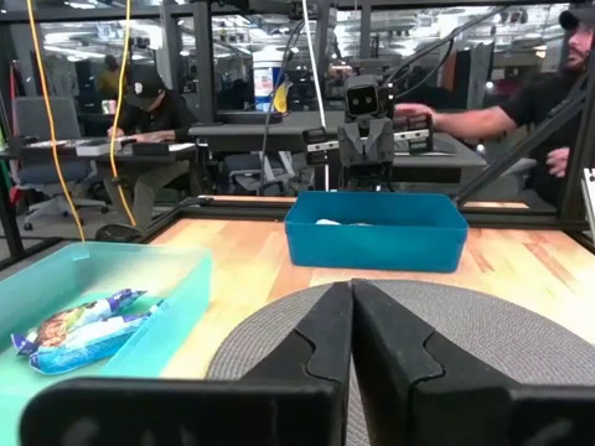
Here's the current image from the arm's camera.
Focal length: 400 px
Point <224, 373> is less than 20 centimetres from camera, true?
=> No.
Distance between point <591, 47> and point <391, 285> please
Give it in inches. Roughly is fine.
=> It comes to 20 inches.
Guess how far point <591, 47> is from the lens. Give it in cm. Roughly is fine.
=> Approximately 62 centimetres.
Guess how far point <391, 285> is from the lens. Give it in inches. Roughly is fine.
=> Somewhere near 20 inches.
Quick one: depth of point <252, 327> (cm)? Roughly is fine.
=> Around 43 centimetres.
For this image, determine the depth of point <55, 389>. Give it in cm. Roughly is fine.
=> About 4 centimetres from the camera.
